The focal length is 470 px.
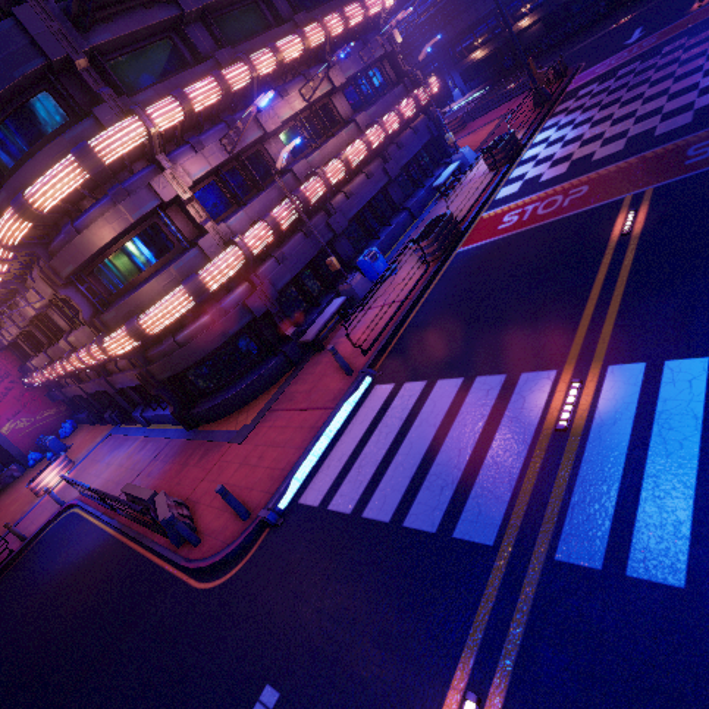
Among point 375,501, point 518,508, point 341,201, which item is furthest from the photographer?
point 341,201

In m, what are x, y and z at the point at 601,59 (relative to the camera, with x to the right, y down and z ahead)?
(14.12, -17.07, 27.39)

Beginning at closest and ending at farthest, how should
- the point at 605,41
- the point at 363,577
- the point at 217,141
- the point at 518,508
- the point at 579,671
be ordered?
the point at 579,671
the point at 518,508
the point at 363,577
the point at 217,141
the point at 605,41

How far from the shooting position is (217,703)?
25.5ft

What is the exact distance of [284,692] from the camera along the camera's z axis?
7.27 metres

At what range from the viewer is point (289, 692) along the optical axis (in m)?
7.22

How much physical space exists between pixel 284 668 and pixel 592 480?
5.52m

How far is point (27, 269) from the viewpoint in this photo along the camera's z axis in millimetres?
16804

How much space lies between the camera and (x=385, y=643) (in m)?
6.99

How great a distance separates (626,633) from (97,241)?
1508 centimetres

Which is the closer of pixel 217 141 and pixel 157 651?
pixel 157 651

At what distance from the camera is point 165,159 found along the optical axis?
46.0 feet

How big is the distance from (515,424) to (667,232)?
5945mm

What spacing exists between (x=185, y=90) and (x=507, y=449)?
1409 centimetres

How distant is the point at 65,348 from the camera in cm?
2011

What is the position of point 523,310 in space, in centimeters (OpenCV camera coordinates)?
(403, -110, 1166)

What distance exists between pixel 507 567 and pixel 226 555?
6.27 m

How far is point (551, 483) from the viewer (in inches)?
296

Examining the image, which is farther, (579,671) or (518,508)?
(518,508)

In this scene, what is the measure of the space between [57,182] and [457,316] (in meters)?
11.8

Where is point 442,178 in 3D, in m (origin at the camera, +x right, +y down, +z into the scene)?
(4.25, -8.68, 22.98)

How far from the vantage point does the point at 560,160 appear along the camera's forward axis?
719 inches

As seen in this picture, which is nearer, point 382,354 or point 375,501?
point 375,501
